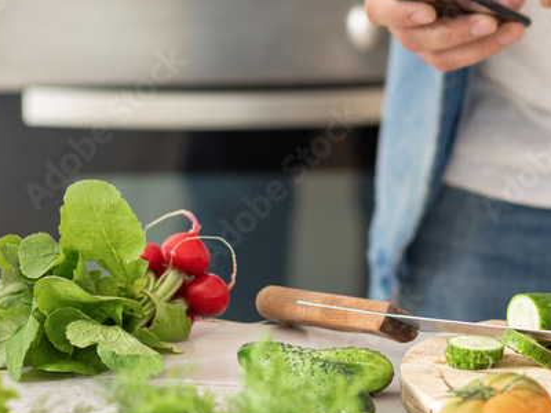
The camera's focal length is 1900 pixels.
Comparing the spot at pixel (517,259) and the spot at pixel (229,216), the more distant object is the spot at pixel (229,216).
The distance from the camera to the cucumber at (314,377) is 1.16m.
Between the cucumber at (314,377) and the kitchen knife at (379,317), the distance is 0.21m.
